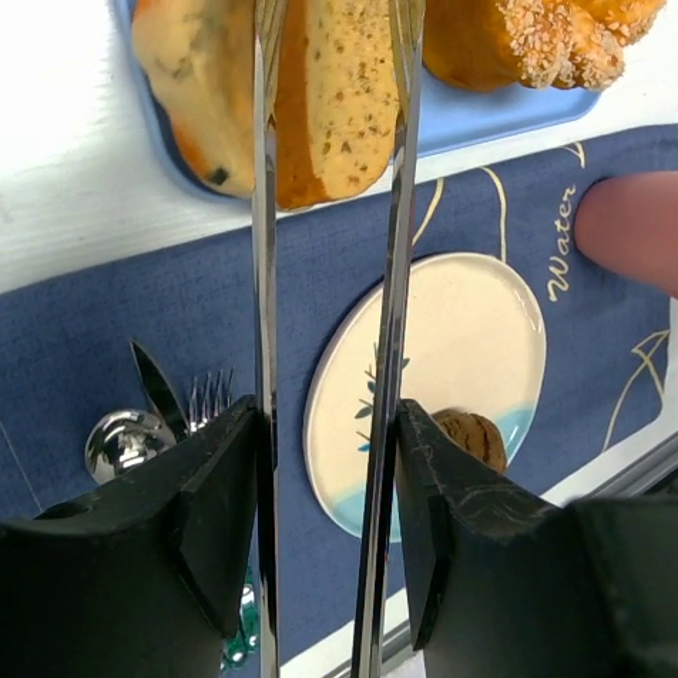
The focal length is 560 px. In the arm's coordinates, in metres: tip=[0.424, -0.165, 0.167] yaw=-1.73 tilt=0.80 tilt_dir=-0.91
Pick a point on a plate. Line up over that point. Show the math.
Plate: at (475, 352)
Spot straight below the gripper: (164, 299)
Gap right in the image ≈ 0.208 m
Gap up in the image ≈ -0.067 m
Image right, in the arm's axes = (cos(yaw), sin(yaw)) = (cos(-1.73), sin(-1.73)) = (-0.159, -0.987)
Image up, in the arm's axes = (-sin(yaw), cos(yaw)) = (0.987, -0.159)
Move = gap right · image right + gap up · image up = 0.208 · (-0.159, -0.987) + (-0.067) · (0.987, -0.159) = (-0.099, -0.195) m
New position = tip + move = (0.424, -0.165) + (-0.099, -0.195) = (0.325, -0.360) m
Length of the move = √((-0.099)² + (-0.195)²) = 0.219 m
Lined up before the move (within 0.02 m)? 0.219 ≥ 0.02, so no
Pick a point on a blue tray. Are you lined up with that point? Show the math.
Blue tray: at (459, 120)
Spot straight below the gripper: (164, 299)
Gap right in the image ≈ 0.179 m
Gap up in the image ≈ 0.083 m
Image right, in the arm's axes = (cos(yaw), sin(yaw)) = (cos(-1.73), sin(-1.73)) = (-0.159, -0.987)
Image up, in the arm's axes = (-sin(yaw), cos(yaw)) = (0.987, -0.159)
Move = gap right · image right + gap up · image up = 0.179 · (-0.159, -0.987) + 0.083 · (0.987, -0.159) = (0.053, -0.190) m
New position = tip + move = (0.424, -0.165) + (0.053, -0.190) = (0.477, -0.355) m
Length of the move = √(0.053² + (-0.190)²) = 0.197 m
Lined up (within 0.02 m)? 0.197 ≥ 0.02, so no
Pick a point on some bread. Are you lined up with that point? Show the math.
Bread: at (335, 113)
Spot straight below the gripper: (164, 299)
Gap right in the image ≈ 0.054 m
Gap up in the image ≈ 0.080 m
Image right, in the arm's axes = (cos(yaw), sin(yaw)) = (cos(-1.73), sin(-1.73)) = (-0.159, -0.987)
Image up, in the arm's axes = (-sin(yaw), cos(yaw)) = (0.987, -0.159)
Move = gap right · image right + gap up · image up = 0.054 · (-0.159, -0.987) + 0.080 · (0.987, -0.159) = (0.070, -0.066) m
New position = tip + move = (0.424, -0.165) + (0.070, -0.066) = (0.494, -0.231) m
Length of the move = √(0.070² + (-0.066)²) = 0.096 m
Lined up (within 0.02 m)? 0.096 ≥ 0.02, so no
